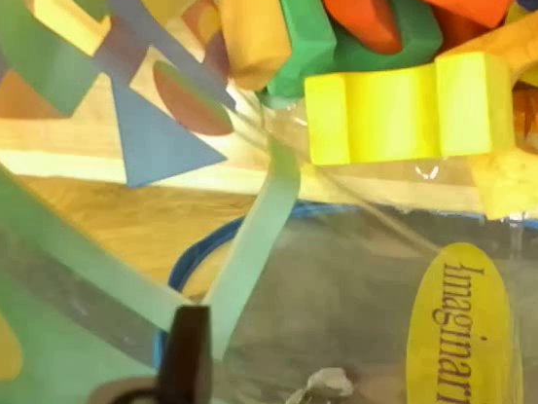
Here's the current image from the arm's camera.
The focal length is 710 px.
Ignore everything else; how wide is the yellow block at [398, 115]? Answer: 3.6 centimetres
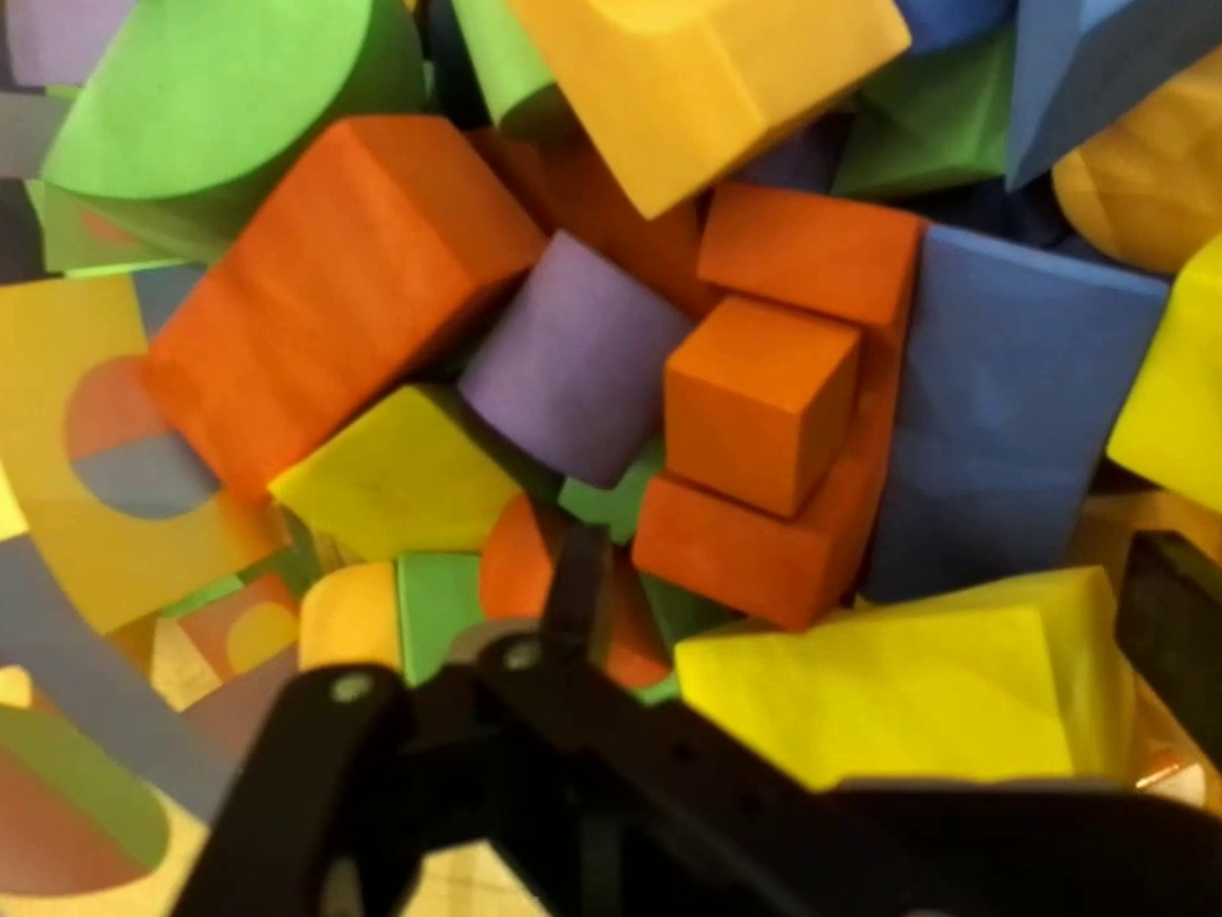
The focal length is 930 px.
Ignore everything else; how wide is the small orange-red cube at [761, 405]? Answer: 3.3 centimetres
